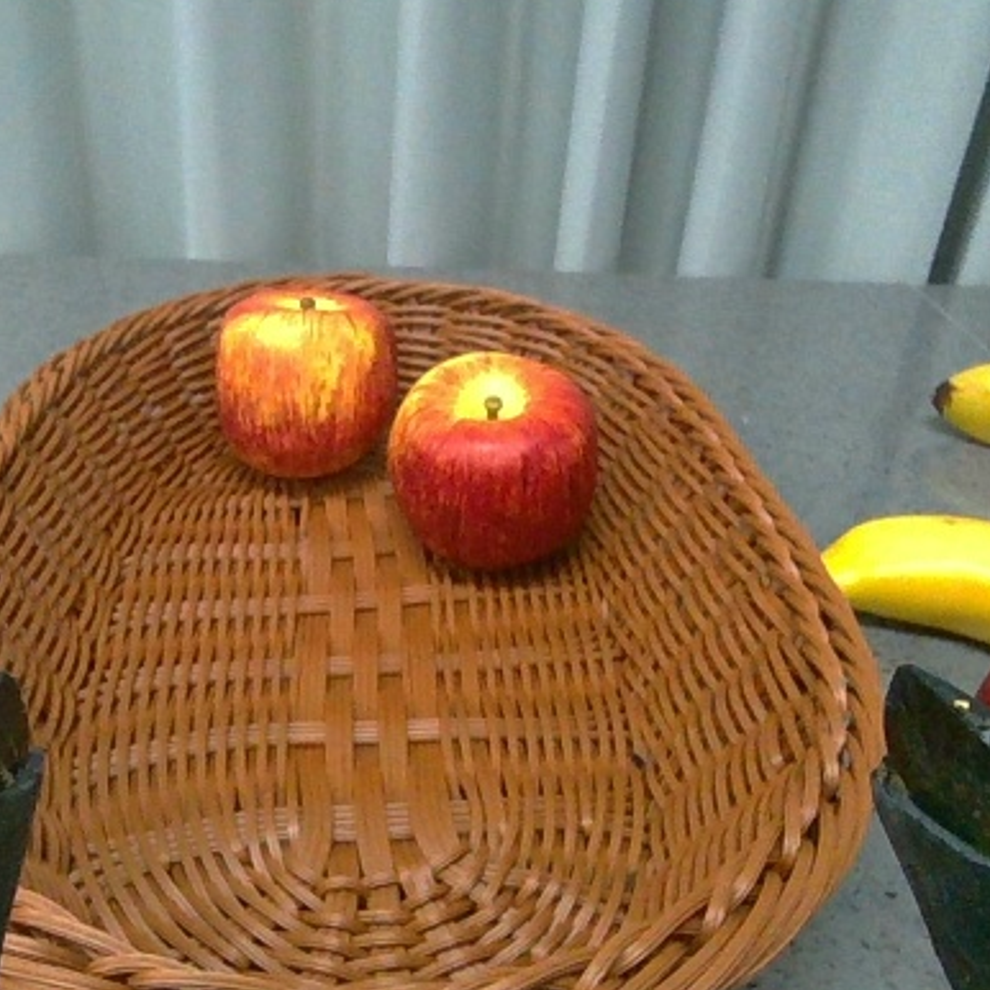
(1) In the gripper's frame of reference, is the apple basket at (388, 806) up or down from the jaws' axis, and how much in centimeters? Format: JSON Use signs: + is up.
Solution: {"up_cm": -13.9}
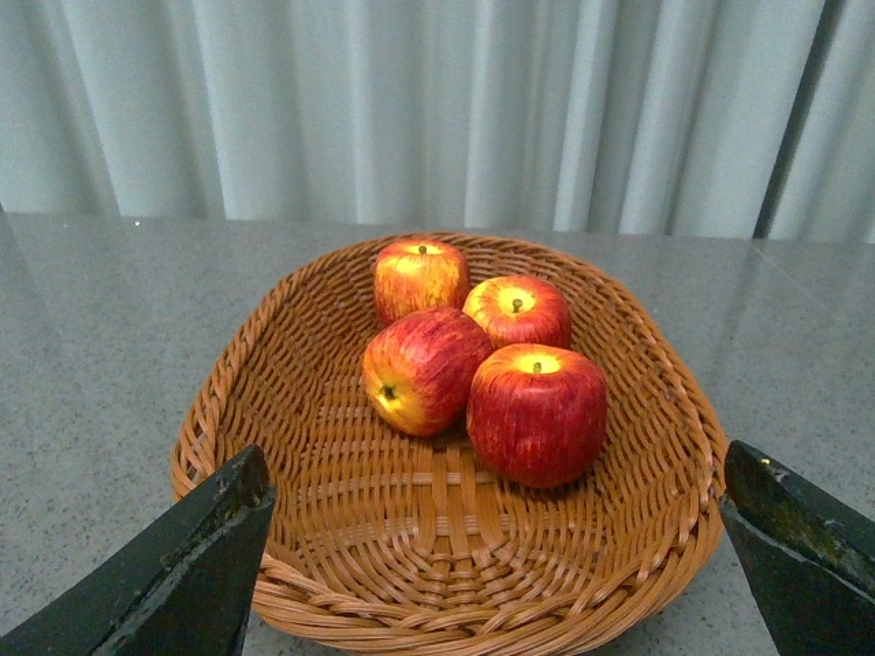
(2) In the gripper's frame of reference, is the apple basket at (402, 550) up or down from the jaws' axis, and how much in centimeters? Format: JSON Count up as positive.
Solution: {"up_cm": -13.9}
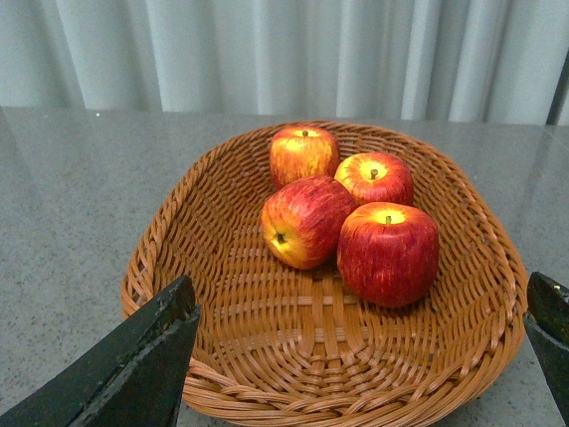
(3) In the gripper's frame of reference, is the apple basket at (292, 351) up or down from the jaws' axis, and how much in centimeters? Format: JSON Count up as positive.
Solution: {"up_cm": -13.9}
